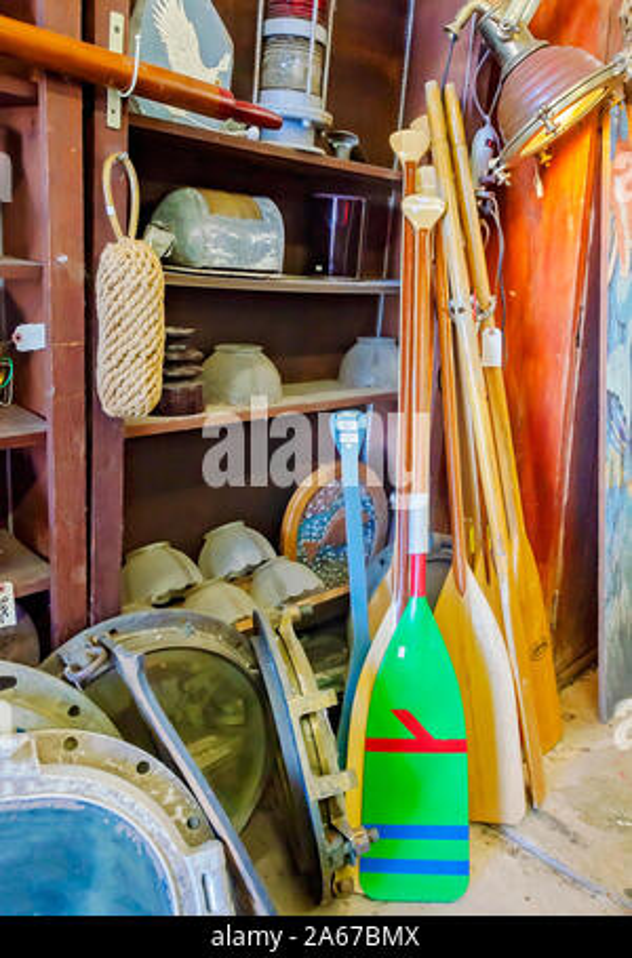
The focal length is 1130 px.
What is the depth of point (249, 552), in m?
2.442
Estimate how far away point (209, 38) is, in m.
2.154
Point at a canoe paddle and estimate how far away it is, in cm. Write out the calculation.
Position in the image: (397, 571)
Endpoints: (352, 874), (422, 129)
Size in the image = √((422 - 352)² + (874 - 129)²) = 748 px
Real size ≈ 150.3 cm
Distance = focal length · real size / size in the image = 1130 · 150.3 / 748 = 227.1 cm
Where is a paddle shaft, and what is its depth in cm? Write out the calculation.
Position in the image: (483, 436)
Endpoints: (432, 83), (534, 803)
Size in the image = √((534 - 432)² + (803 - 83)²) = 727 px
Real size ≈ 148.8 cm
Distance = focal length · real size / size in the image = 1130 · 148.8 / 727 = 231.3 cm
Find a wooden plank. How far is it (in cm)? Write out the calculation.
Position in the image: (245, 413)
Endpoints: (125, 430), (392, 392)
Size in the image = √((392 - 125)² + (430 - 392)²) = 270 px
Real size ≈ 57.4 cm
Distance = focal length · real size / size in the image = 1130 · 57.4 / 270 = 240.2 cm
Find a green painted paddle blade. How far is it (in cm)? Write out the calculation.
Position in the image: (416, 769)
Endpoints: (416, 599), (416, 900)
Size in the image = 900 - 599 = 301 px
Real size ≈ 57.4 cm
Distance = focal length · real size / size in the image = 1130 · 57.4 / 301 = 215.5 cm
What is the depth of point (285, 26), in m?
2.202
